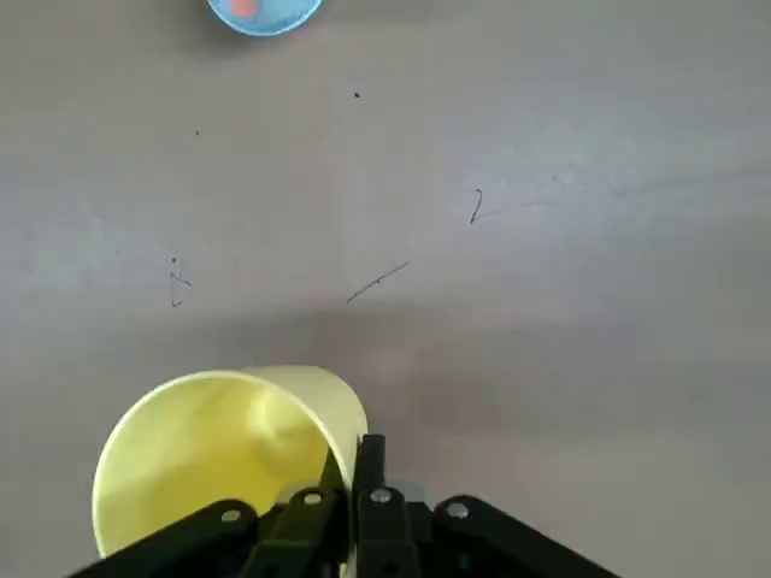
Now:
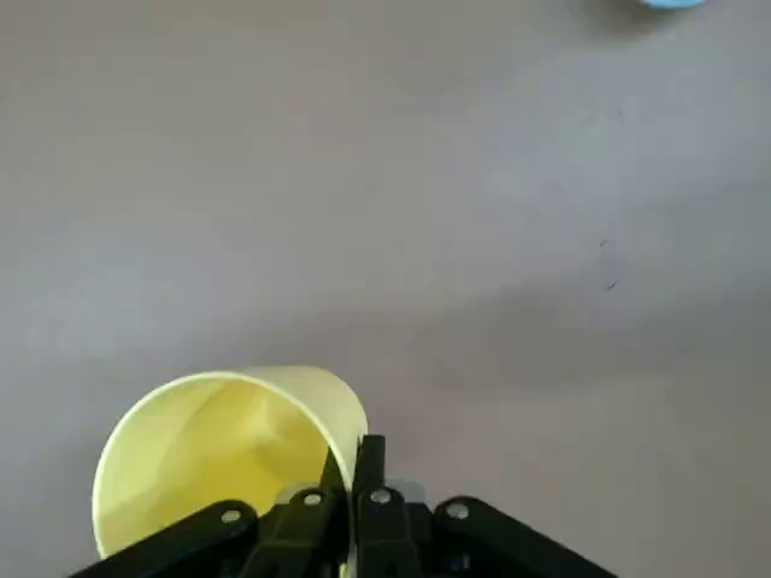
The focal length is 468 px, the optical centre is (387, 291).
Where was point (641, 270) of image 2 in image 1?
[201, 295]
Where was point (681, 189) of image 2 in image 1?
[243, 220]
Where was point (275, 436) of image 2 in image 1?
moved
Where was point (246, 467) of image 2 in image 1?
moved
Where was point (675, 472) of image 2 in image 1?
hidden
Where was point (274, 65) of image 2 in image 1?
out of view
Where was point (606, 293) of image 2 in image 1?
[168, 312]
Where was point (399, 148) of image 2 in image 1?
out of view
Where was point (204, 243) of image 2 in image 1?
out of view
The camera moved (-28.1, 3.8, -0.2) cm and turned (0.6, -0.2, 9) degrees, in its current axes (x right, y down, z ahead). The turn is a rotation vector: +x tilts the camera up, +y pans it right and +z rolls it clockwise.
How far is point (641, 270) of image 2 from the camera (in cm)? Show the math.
Same point in image 1: (201, 295)
Lens distortion: small
Corrected for the turn = (201, 295) rotated by (-0.6, 0.2, -9) degrees = (206, 329)
Parallax in x = 206 - 641 = -435 px
Pixels from centre = 206 - 387 = -181 px
Depth = (focal length * move right - pixels from centre * move ahead) / parallax = (468 * (-28.1) - (-181) * (-0.2)) / (-435) = (-13150.8 - 36.2) / (-435) = -13187 / (-435) = 30.3 cm
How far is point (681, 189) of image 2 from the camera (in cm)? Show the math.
Same point in image 1: (243, 220)
Lens distortion: small
Corrected for the turn = (243, 220) rotated by (-0.6, 0.2, -9) degrees = (236, 248)
Parallax in x = 236 - 681 = -445 px
Pixels from centre = 236 - 387 = -151 px
Depth = (focal length * move right - pixels from centre * move ahead) / parallax = (468 * (-28.1) - (-151) * (-0.2)) / (-445) = (-13150.8 - 30.2) / (-445) = -13181 / (-445) = 29.6 cm
